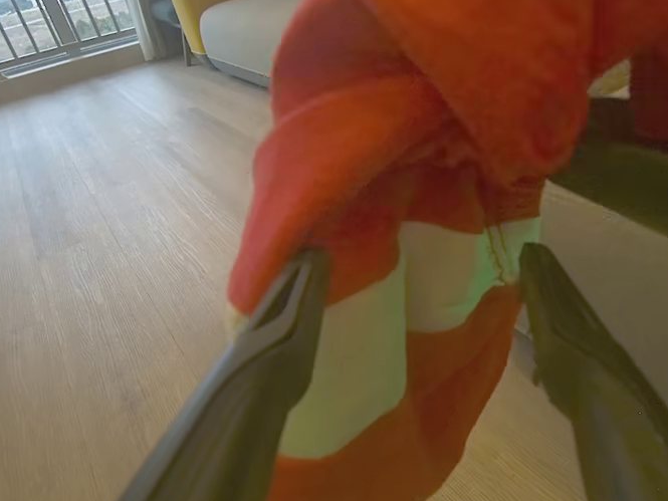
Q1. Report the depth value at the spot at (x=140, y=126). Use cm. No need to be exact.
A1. 229 centimeters

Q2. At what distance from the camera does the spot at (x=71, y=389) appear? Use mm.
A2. 1021 millimeters

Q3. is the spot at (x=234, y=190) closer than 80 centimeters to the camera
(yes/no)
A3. No

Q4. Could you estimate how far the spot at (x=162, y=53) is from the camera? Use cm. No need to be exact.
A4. 356 centimeters

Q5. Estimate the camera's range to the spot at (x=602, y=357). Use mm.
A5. 72 millimeters

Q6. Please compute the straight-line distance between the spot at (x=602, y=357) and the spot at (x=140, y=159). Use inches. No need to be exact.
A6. 81 inches

